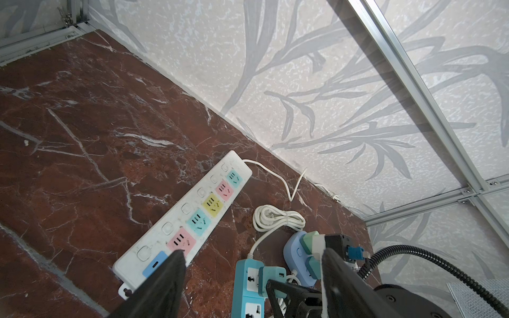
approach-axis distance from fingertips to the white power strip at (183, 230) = 15.4 cm.
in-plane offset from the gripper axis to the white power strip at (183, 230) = Left 11.4 cm; down 14.3 cm.
